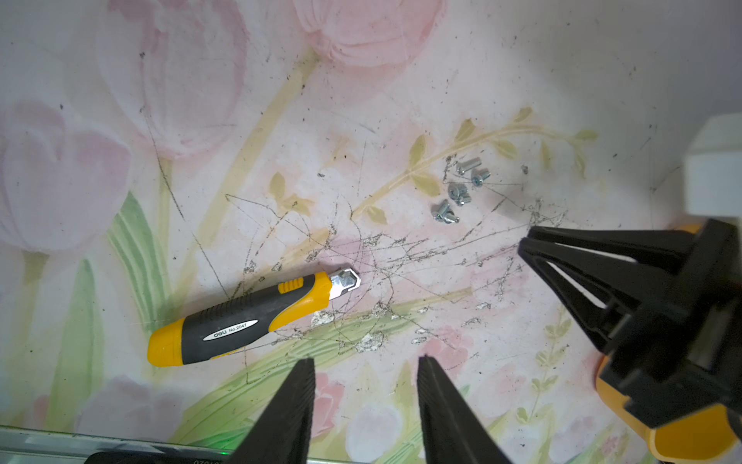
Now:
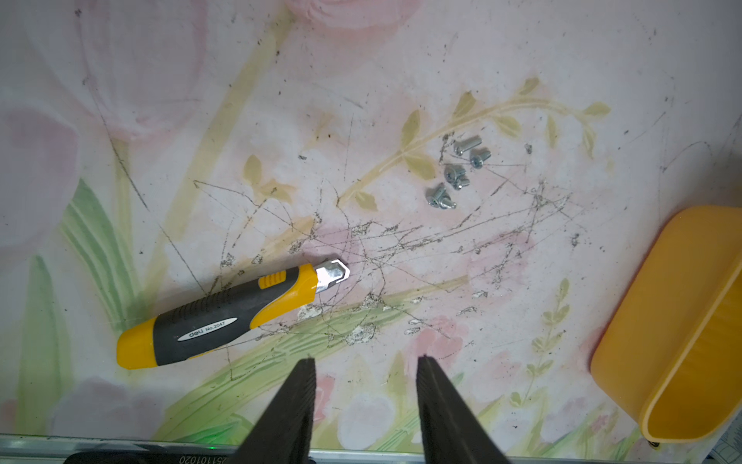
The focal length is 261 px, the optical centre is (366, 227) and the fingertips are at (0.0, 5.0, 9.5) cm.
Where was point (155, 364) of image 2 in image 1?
[181, 362]
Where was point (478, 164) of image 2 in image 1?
[479, 183]
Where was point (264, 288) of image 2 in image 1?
[283, 292]
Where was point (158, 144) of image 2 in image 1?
[197, 162]
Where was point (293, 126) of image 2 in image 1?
[314, 147]
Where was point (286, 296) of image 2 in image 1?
[302, 301]
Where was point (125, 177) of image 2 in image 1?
[167, 190]
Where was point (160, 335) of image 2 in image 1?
[188, 334]
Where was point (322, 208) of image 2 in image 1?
[337, 221]
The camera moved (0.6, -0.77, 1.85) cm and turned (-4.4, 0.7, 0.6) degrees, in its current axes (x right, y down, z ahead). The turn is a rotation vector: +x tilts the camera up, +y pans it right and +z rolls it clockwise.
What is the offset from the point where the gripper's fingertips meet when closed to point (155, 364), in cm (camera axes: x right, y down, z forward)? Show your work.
Same point in image 1: (181, 362)
Lens distortion: small
With the camera's turn undone = (181, 362) rotated by (4.4, -0.7, -0.6) degrees = (184, 340)
Disparity in x = 184 - 155 = 29 px
Pixels from centre = 184 - 366 = -182 px
Depth = (focal length * move right - pixels from centre * move ahead) / disparity = (261 * 0.6 - (-182) * 1.85) / 29 = (156.6 - (-336.7)) / 29 = 493.3 / 29 = 17.0 cm
Right of the camera ≈ -13.7 cm
Down from the camera ≈ 8.4 cm
Offset = (right, down, depth) - fingertips = (-13.7, 8.4, 17.0) - (0.0, 5.0, 9.5) = (-13.7, 3.4, 7.5) cm
Between the fingers? no
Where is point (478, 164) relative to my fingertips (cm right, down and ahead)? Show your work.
Same point in image 1: (479, 183)
Lens distortion: small
With the camera's turn undone = (479, 183) rotated by (4.4, -0.7, -0.6) degrees = (476, 161)
Disparity in y = 161 - 164 = -3 px, too small to triangulate
Depth by eye ≈ 21.1 cm
Right of the camera ≈ 9.1 cm
Down from the camera ≈ -4.7 cm
Offset = (right, down, depth) - fingertips = (9.1, -4.7, 21.1) - (0.0, 5.0, 9.5) = (9.1, -9.7, 11.6) cm
Between the fingers? no
